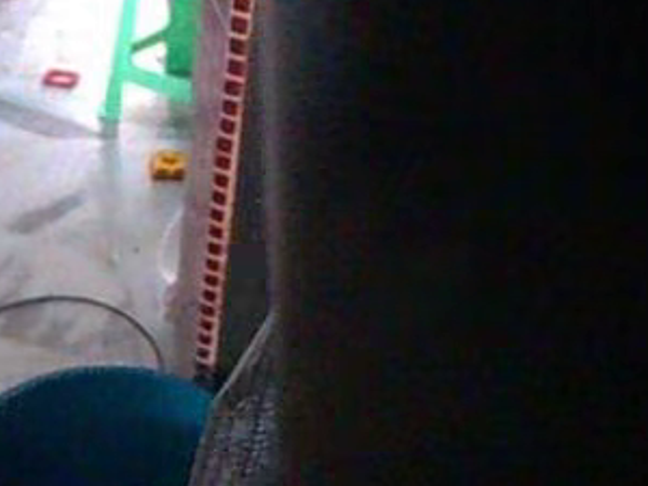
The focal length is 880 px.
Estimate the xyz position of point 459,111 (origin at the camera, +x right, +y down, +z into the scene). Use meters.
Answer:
(0.008, -0.007, 0.049)

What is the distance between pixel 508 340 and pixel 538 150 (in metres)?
0.012

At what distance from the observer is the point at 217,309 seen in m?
0.879

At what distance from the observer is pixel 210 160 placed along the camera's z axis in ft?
2.800

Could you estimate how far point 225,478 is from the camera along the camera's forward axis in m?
0.074

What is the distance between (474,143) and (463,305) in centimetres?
1.0

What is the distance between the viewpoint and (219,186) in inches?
32.01

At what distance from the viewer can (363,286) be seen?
54 mm

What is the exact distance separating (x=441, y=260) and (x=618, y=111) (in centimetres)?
1.4

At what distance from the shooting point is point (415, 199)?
0.170ft

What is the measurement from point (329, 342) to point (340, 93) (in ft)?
0.052

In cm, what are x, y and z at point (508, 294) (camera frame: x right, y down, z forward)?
(1.1, 0.3, 5.3)

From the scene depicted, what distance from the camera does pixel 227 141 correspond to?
789mm

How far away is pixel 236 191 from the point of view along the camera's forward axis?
0.792m

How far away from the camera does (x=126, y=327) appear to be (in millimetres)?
1280

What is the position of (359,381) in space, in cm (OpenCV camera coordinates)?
(0.2, 0.9, 5.6)
